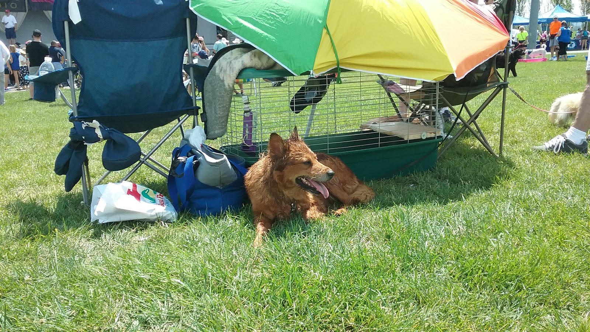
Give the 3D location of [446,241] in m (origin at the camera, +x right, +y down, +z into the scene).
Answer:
(0.88, 0.44, 2.37)

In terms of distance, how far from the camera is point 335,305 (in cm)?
186

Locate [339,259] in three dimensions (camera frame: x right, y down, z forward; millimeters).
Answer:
(245, 511, 2217)

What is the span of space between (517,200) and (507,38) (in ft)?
5.27

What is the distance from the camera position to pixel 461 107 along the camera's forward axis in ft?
14.0

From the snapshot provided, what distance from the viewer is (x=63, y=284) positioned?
211 centimetres

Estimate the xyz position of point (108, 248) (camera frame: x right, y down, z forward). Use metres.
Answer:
(-1.19, 0.53, 2.60)

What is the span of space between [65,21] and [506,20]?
4.26 metres

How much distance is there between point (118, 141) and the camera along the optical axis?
119 inches

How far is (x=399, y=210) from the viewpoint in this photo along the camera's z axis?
288 centimetres

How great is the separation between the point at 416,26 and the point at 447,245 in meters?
1.83

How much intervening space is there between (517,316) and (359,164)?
2.10 metres

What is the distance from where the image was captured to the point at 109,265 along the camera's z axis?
2.25 m

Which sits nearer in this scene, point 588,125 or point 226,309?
point 226,309

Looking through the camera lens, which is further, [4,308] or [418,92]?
[418,92]

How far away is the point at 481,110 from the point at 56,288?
4.03 m

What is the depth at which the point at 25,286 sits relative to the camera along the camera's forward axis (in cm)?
213

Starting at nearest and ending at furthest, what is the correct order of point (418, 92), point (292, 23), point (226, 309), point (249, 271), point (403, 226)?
point (226, 309) → point (249, 271) → point (403, 226) → point (292, 23) → point (418, 92)

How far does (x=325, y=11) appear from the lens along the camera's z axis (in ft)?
10.3

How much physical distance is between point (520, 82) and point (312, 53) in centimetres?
1002

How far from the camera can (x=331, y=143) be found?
3.83m

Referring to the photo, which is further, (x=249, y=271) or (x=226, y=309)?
(x=249, y=271)

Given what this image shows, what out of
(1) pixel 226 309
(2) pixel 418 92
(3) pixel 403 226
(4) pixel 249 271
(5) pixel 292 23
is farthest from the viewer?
(2) pixel 418 92
